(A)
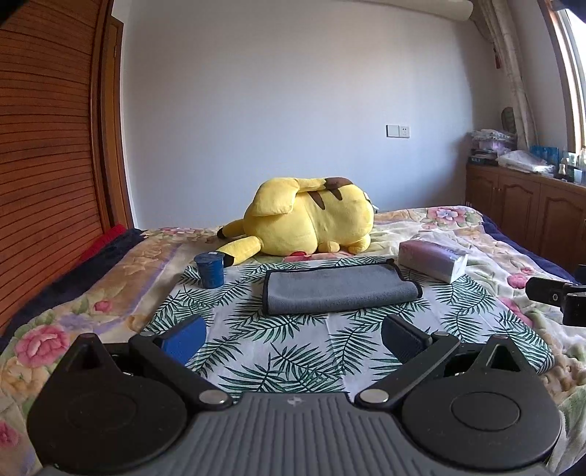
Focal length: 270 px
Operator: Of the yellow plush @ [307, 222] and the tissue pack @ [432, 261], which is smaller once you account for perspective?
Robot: The tissue pack
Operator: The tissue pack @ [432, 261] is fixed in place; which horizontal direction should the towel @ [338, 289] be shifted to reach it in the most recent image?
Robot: Right
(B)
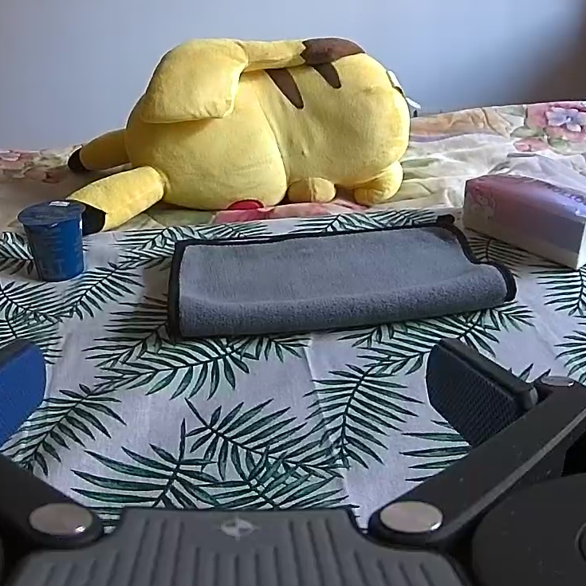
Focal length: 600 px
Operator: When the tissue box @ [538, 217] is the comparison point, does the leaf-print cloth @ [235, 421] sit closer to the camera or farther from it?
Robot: Closer
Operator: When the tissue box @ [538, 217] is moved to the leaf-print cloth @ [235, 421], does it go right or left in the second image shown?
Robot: Left
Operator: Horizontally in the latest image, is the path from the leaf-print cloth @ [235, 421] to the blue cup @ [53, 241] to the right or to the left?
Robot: Left
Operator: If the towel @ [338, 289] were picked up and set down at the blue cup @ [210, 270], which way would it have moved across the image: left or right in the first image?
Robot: Left
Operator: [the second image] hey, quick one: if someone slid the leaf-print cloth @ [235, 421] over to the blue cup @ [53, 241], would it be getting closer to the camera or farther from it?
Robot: Farther
